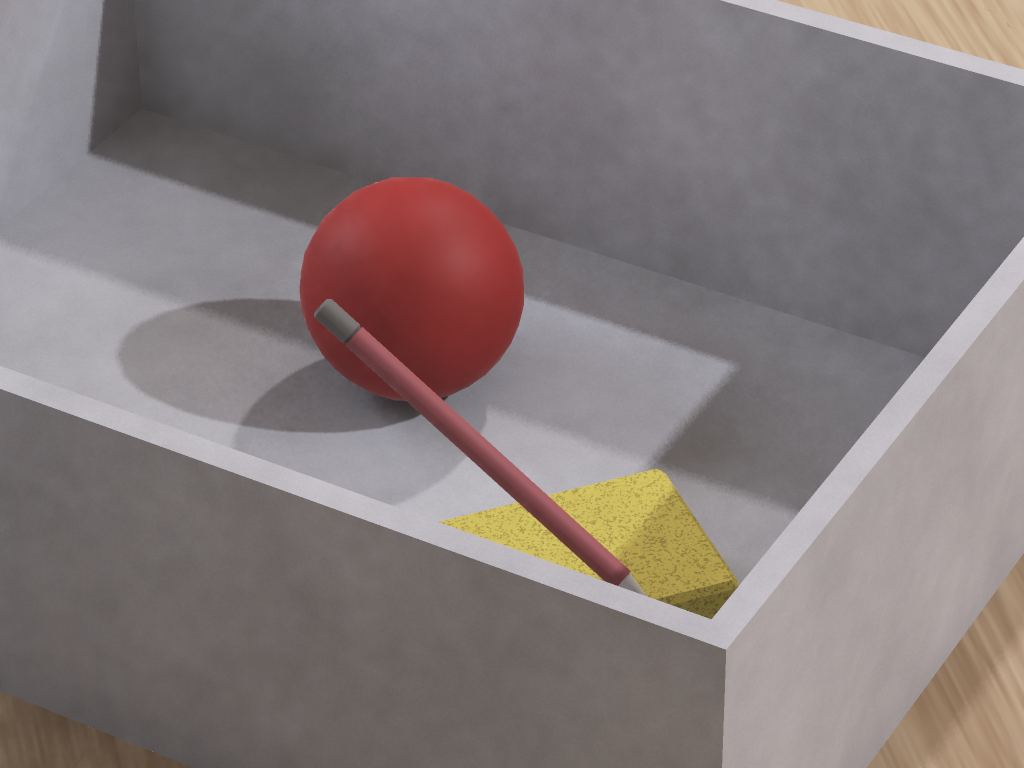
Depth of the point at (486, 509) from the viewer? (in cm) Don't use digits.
One hundred twenty-three centimetres
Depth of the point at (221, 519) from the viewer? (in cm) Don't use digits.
One hundred seven centimetres
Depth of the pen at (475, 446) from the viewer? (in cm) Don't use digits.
One hundred fourteen centimetres
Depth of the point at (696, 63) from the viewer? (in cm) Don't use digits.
One hundred twenty-eight centimetres
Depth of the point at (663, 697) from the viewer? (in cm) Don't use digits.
One hundred two centimetres
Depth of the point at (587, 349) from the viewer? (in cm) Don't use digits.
One hundred thirty centimetres
